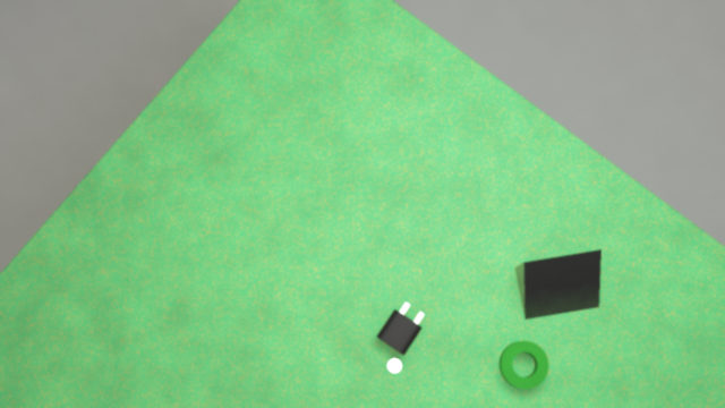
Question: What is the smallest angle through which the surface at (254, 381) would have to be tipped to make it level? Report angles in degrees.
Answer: 0 degrees.

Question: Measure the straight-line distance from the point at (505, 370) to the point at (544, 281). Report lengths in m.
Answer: 0.123 m.

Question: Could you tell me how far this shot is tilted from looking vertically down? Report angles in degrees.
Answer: 11 degrees.

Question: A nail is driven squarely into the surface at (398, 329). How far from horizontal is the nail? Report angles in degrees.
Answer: 90 degrees.

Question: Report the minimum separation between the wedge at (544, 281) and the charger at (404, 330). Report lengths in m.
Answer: 0.130 m.

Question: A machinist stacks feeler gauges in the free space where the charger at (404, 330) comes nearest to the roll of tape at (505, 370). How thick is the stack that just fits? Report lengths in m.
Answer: 0.108 m.

